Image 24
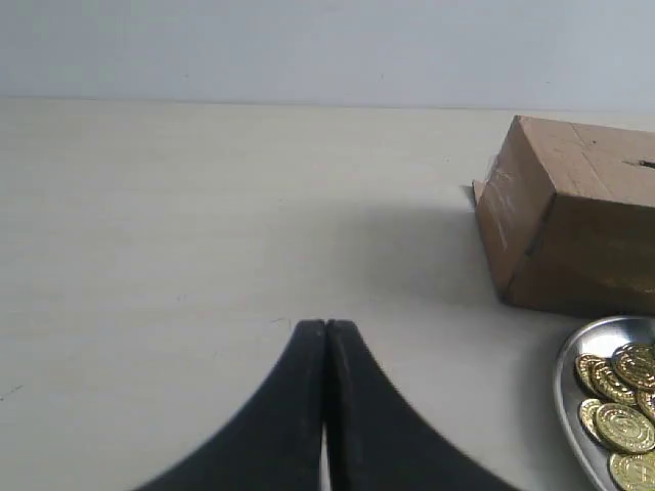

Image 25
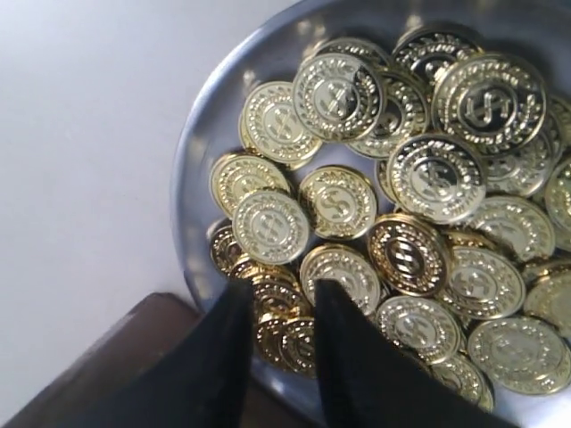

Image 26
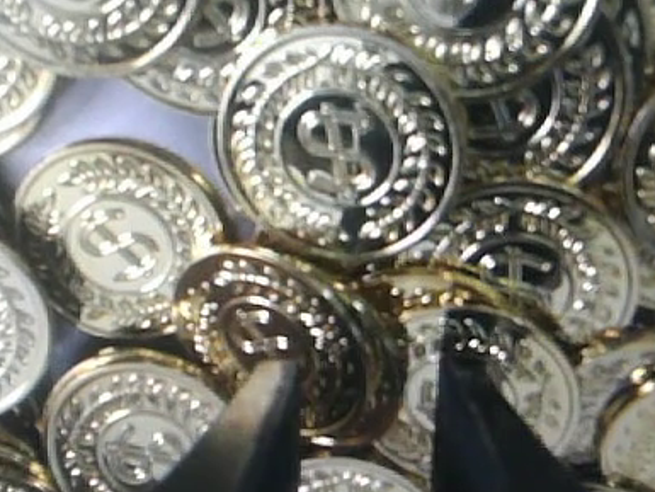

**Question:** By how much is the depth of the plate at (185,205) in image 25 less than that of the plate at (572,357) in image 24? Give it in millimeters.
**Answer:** 142 mm

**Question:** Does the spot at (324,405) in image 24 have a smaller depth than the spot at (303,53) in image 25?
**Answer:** yes

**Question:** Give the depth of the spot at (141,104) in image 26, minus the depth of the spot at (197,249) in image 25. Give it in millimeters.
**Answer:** -85 mm

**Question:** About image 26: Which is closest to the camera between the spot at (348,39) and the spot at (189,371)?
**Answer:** the spot at (348,39)

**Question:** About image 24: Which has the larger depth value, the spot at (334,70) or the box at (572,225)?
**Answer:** the spot at (334,70)

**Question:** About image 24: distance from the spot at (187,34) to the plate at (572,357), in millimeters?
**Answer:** approximately 512 mm

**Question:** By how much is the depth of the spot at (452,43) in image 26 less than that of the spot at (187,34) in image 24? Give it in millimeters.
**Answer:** 483 mm

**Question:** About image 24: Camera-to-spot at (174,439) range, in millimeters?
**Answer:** approximately 276 mm

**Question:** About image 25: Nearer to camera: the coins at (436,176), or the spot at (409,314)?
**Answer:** the coins at (436,176)

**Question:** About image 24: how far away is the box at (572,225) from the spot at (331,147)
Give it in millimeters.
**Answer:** approximately 298 mm

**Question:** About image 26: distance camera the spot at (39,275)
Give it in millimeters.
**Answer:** approximately 135 mm

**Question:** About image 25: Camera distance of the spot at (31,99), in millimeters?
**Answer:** approximately 214 mm

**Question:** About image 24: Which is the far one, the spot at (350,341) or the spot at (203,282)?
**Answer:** the spot at (203,282)

